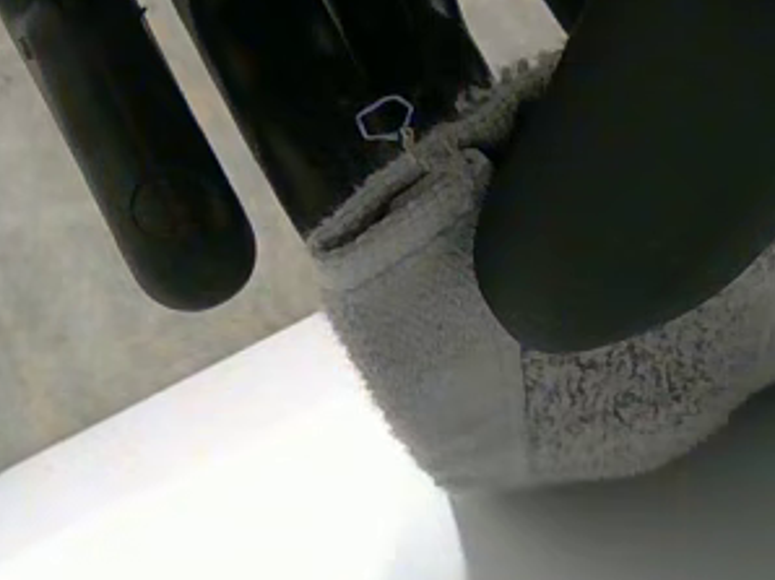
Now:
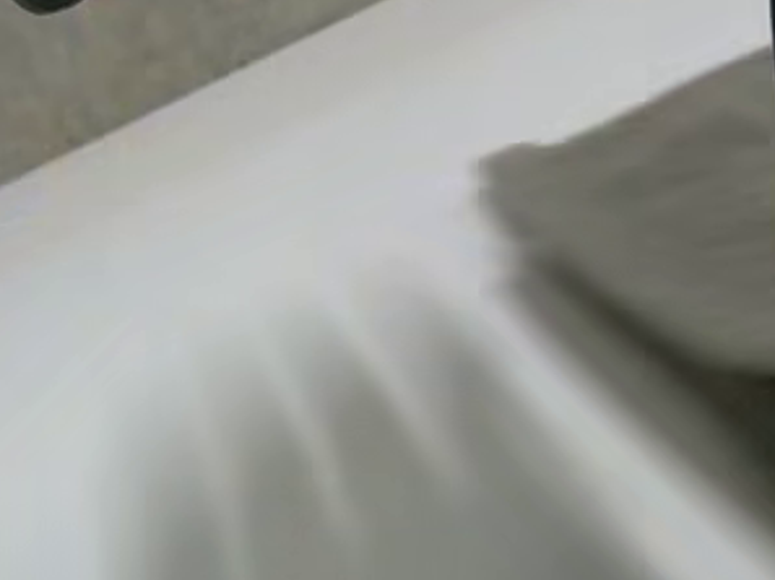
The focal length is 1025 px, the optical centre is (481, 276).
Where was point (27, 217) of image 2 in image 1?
[229, 399]
